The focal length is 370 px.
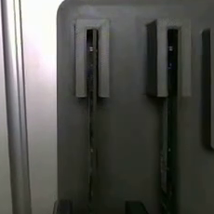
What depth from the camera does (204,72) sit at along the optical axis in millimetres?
186

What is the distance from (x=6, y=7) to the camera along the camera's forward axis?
0.187m

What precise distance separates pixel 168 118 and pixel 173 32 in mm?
42

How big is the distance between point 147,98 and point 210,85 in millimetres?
31

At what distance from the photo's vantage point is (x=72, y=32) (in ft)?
0.590

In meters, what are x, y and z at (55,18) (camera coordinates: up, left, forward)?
(0.047, 0.027, 0.188)

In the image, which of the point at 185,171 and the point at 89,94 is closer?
the point at 89,94

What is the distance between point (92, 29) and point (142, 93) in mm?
45

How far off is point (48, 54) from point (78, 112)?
0.112 feet

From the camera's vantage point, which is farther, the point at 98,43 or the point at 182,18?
the point at 182,18

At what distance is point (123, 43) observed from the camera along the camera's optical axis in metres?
0.183

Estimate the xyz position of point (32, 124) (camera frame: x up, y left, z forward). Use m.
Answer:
(-0.009, 0.039, 0.191)

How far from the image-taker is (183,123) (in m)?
0.190

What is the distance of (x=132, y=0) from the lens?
183 millimetres

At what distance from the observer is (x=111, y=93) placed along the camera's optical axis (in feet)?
0.607

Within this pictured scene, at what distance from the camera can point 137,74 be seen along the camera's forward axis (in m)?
0.185

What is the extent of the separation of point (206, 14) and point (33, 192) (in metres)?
0.127

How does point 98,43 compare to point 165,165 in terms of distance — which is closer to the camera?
point 98,43

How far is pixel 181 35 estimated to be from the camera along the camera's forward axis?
0.536 ft

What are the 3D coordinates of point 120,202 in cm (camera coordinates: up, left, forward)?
(-4.7, -0.6, 19.0)

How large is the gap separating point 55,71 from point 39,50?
14 mm
